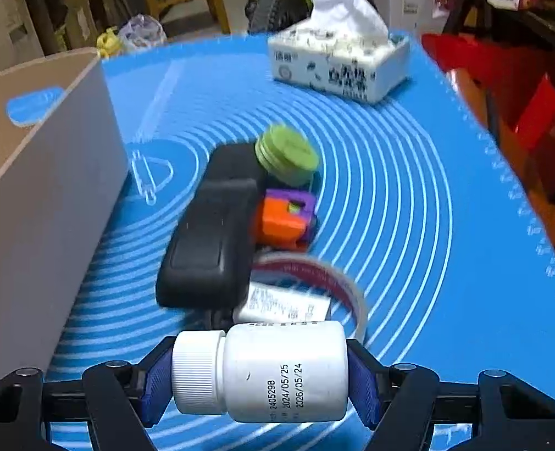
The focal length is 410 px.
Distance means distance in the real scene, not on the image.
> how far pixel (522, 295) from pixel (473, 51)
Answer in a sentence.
The actual distance between pixel (522, 295) and pixel (473, 51) is close to 0.871 m.
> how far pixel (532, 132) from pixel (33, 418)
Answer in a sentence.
The actual distance between pixel (532, 132) and pixel (33, 418) is close to 0.903 m.
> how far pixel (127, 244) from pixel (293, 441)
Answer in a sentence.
The actual distance between pixel (127, 244) and pixel (293, 441) is close to 0.187 m.
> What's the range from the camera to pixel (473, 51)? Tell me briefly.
The image puts pixel (473, 51) at a depth of 0.876 m.
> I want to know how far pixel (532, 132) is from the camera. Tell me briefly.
The camera is separated from pixel (532, 132) by 0.719 m.
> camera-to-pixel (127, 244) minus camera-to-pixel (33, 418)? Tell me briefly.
The range offset of pixel (127, 244) beyond pixel (33, 418) is 0.229 m.
